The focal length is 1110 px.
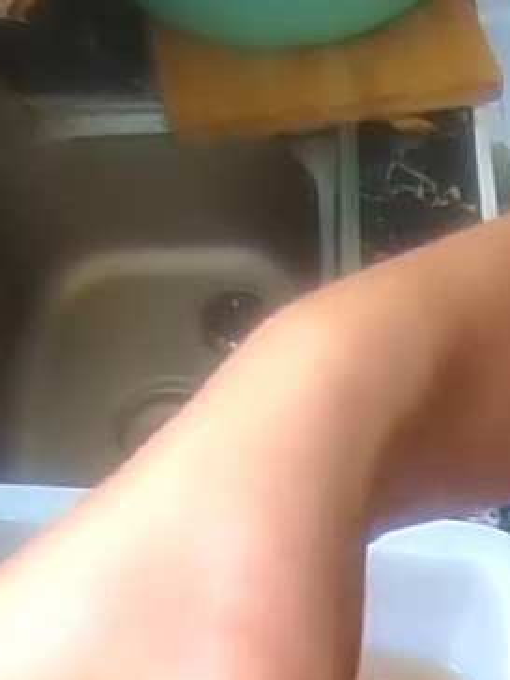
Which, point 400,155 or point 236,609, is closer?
point 236,609

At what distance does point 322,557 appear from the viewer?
184 millimetres

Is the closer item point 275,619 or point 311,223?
point 275,619

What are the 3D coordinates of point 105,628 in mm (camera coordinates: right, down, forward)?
(-24, 46, 174)

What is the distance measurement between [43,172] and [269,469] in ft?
2.612

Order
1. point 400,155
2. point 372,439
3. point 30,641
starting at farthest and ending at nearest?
point 400,155 → point 372,439 → point 30,641

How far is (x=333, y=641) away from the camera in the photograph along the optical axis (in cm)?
18.1

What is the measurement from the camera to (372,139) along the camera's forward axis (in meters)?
0.977

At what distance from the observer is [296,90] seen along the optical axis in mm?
974

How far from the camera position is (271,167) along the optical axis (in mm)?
983

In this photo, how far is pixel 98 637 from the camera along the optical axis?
0.570 feet

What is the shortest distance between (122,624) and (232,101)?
32.13 inches

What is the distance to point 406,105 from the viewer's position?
99.2cm

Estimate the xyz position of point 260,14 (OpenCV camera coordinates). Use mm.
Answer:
(6, -272, 970)

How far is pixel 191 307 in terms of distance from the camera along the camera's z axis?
1.027 metres

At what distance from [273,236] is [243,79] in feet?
0.460

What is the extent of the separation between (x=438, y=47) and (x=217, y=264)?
27.7cm

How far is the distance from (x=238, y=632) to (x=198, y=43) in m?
0.817

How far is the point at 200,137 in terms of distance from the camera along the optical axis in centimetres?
95.8

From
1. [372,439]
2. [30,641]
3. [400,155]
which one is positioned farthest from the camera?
[400,155]

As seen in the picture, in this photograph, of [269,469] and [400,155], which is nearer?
[269,469]

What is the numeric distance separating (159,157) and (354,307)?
770 mm

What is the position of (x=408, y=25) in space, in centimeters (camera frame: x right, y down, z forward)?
(13.8, -28.0, 102.5)
